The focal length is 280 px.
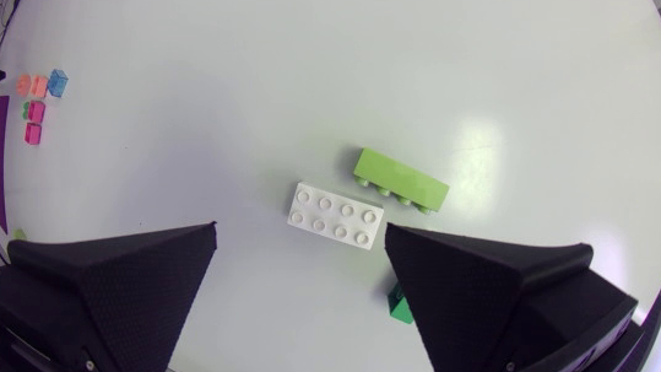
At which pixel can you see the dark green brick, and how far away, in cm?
(396, 310), 18.3 cm

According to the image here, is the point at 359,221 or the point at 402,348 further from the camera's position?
the point at 402,348

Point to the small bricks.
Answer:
(37,113)

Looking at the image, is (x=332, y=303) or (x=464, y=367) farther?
(x=332, y=303)

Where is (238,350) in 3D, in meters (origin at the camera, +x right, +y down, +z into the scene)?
(-0.088, 0.170, 0.238)

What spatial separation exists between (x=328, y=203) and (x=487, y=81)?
159 mm

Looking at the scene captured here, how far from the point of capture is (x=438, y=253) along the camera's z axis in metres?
0.082

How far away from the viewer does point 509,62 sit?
18.3 centimetres

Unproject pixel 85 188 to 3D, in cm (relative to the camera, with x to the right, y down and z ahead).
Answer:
(-29.9, 1.2, 24.6)

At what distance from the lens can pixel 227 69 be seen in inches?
8.30

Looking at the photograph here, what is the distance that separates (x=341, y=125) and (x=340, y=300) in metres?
0.140

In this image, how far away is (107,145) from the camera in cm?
23.5

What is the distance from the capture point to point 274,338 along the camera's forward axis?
0.757 ft

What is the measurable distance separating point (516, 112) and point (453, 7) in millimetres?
102

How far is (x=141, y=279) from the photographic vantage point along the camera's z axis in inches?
2.36

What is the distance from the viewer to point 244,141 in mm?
215

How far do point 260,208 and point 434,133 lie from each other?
0.147 m

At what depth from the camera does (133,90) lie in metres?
0.225

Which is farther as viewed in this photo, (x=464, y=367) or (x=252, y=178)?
(x=252, y=178)
